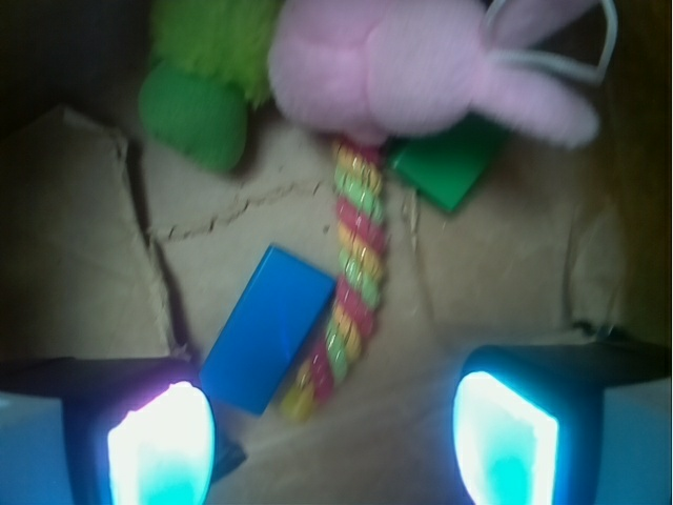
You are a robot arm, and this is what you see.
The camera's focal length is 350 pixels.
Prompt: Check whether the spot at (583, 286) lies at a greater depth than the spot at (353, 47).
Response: Yes.

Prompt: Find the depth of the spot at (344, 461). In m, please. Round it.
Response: Approximately 0.15 m.

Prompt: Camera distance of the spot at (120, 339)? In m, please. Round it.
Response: Approximately 0.14 m.

